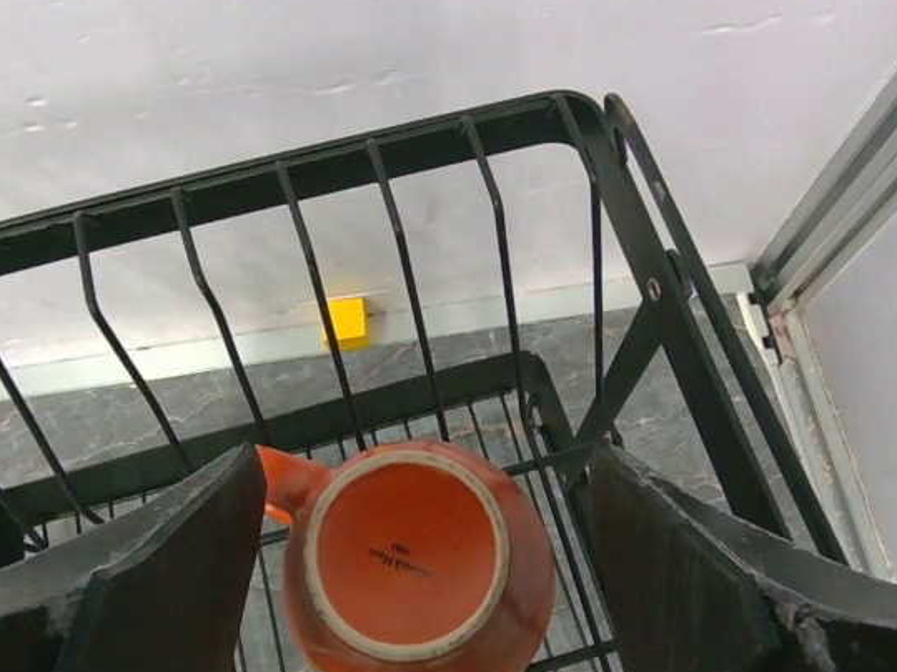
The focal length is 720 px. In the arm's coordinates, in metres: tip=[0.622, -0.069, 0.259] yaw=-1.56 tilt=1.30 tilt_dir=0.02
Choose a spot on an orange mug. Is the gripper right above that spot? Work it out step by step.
Orange mug: at (418, 553)
Spot straight below the gripper: (424, 460)
Gap right in the picture ≈ -0.001 m
Gap up in the picture ≈ -0.022 m
Picture right, in the arm's axes = (cos(yaw), sin(yaw)) = (cos(-1.56), sin(-1.56)) = (0.011, -1.000)
Picture up, in the arm's axes = (-sin(yaw), cos(yaw)) = (1.000, 0.011)
Move = gap right × picture right + gap up × picture up = -0.001 × (0.011, -1.000) + (-0.022) × (1.000, 0.011) = (-0.022, 0.001) m
New position = tip + move = (0.622, -0.069) + (-0.022, 0.001) = (0.600, -0.068) m
Length of the move = √((-0.022)² + 0.001²) = 0.022 m
Lined up (within 0.02 m)? 0.022 ≥ 0.02, so no
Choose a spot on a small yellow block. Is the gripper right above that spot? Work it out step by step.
Small yellow block: at (355, 328)
Spot straight below the gripper: (424, 460)
Gap right in the picture ≈ -0.051 m
Gap up in the picture ≈ 0.150 m
Picture right, in the arm's axes = (cos(yaw), sin(yaw)) = (cos(-1.56), sin(-1.56)) = (0.011, -1.000)
Picture up, in the arm's axes = (-sin(yaw), cos(yaw)) = (1.000, 0.011)
Move = gap right × picture right + gap up × picture up = -0.051 × (0.011, -1.000) + 0.150 × (1.000, 0.011) = (0.149, 0.053) m
New position = tip + move = (0.622, -0.069) + (0.149, 0.053) = (0.771, -0.016) m
Length of the move = √(0.149² + 0.053²) = 0.158 m
Lined up (within 0.02 m)? 0.158 ≥ 0.02, so no
